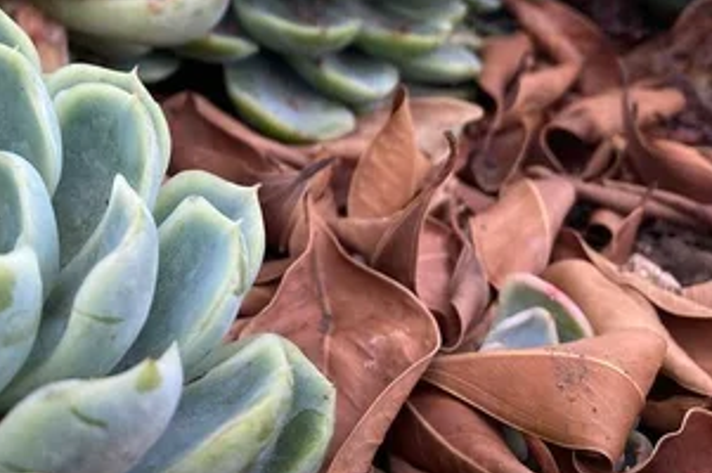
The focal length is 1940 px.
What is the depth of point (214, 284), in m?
0.345
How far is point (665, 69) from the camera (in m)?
0.559
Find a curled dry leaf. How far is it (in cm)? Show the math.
Location: (353, 339)
Edges: (311, 221), (382, 441)
Size in pixels = sqrt((382 - 311)**2 + (441 - 221)**2) = 231 px
True size ~ 4.8 cm
Distance from the camera = focal length * true size / size in pixels = 1940 * 4.8 / 231 = 40.3 cm
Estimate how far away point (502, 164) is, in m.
0.514
